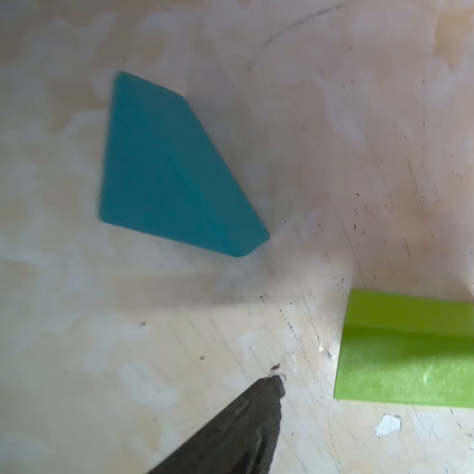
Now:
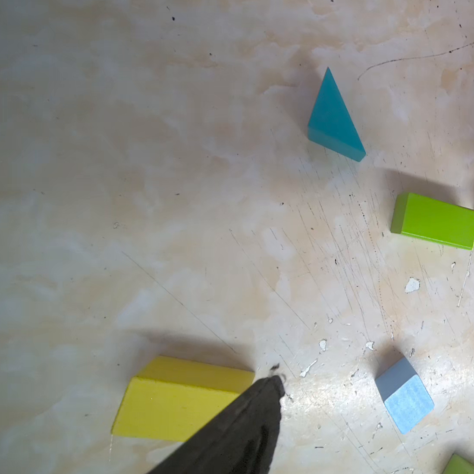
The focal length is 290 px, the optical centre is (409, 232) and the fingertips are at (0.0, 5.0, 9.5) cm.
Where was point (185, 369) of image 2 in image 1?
out of view
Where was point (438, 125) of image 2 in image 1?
[430, 141]
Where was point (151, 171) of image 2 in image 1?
out of view
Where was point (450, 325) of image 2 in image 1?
out of view
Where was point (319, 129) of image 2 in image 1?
[121, 222]
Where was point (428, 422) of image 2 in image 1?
out of view
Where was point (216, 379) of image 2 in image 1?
out of view
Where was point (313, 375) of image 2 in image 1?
out of view
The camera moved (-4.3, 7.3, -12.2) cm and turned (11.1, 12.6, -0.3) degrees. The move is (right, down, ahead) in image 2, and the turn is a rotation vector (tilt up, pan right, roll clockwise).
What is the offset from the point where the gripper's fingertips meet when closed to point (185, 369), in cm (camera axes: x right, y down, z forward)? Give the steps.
In image 1: out of view, so can't triangulate
Depth ~ 17.6 cm
Right of the camera ~ -13.7 cm
Down from the camera ~ 7.9 cm
From the fingertips = (right, down, depth) - fingertips = (-13.7, 7.9, 17.6) - (0.0, 5.0, 9.5) = (-13.7, 2.9, 8.1) cm
Between the fingers? no
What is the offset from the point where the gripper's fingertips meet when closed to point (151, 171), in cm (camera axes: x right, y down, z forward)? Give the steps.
In image 1: out of view, so can't triangulate
Depth ~ 17.9 cm
Right of the camera ~ -16.0 cm
Down from the camera ~ -3.5 cm
From the fingertips = (right, down, depth) - fingertips = (-16.0, -3.5, 17.9) - (0.0, 5.0, 9.5) = (-16.0, -8.5, 8.4) cm
Between the fingers? no
